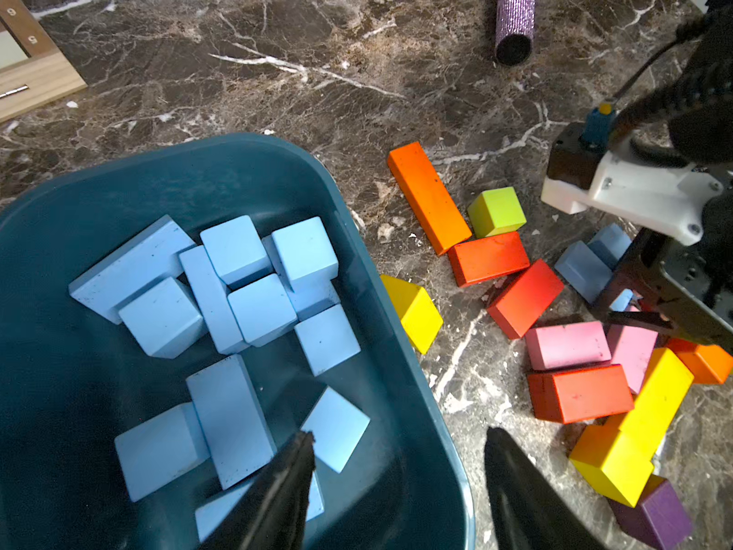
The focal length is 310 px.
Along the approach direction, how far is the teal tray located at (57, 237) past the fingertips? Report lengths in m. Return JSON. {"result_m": 0.084}
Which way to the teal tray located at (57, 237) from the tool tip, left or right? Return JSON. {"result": "left"}
